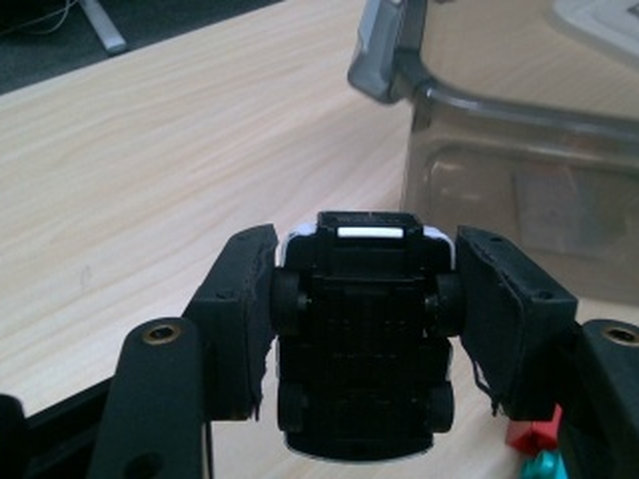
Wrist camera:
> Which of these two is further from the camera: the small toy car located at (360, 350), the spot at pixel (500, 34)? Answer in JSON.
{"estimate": "spot at pixel (500, 34)"}
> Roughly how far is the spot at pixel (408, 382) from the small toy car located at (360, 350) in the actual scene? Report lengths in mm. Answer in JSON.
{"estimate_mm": 13}
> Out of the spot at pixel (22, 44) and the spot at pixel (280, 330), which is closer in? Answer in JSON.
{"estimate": "spot at pixel (280, 330)"}
